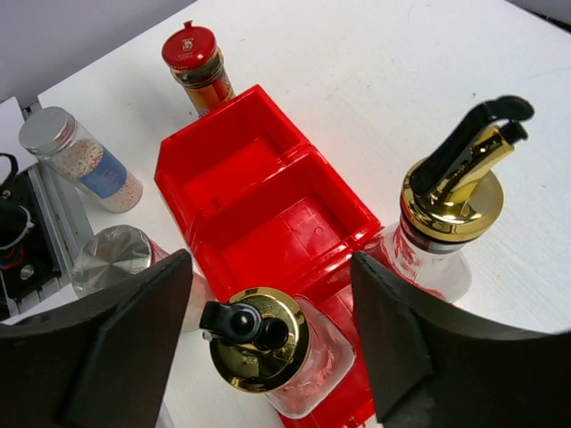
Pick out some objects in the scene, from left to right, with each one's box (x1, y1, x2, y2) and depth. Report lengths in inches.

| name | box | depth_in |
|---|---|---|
| clear jar with silver lid | [19, 107, 143, 213] | 14.2 |
| clear jar with silver lid | [71, 225, 215, 333] | 11.0 |
| red plastic tray | [155, 86, 380, 428] | 15.3 |
| glass jar with red lid | [162, 21, 235, 117] | 15.5 |
| glass bottle with gold lid | [367, 96, 534, 301] | 4.8 |

